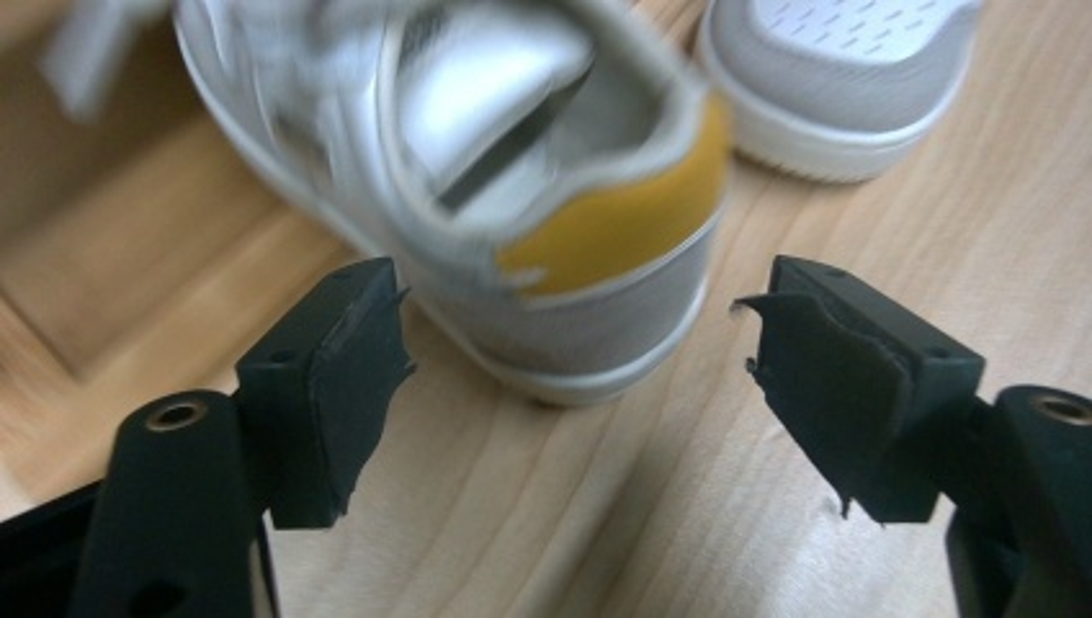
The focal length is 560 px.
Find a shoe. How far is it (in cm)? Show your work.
Position in the image: (840, 70)
Edge pixels: (722, 90), (956, 90)
Span in pixels = 956 - 722 = 234 px
Physical span ~ 6.0 cm
Distance from the camera = focal length * physical span / span in pixels = 560 * 6.0 / 234 = 14.4 cm
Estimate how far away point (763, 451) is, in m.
0.127
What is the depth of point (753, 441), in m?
0.128
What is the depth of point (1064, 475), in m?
0.056
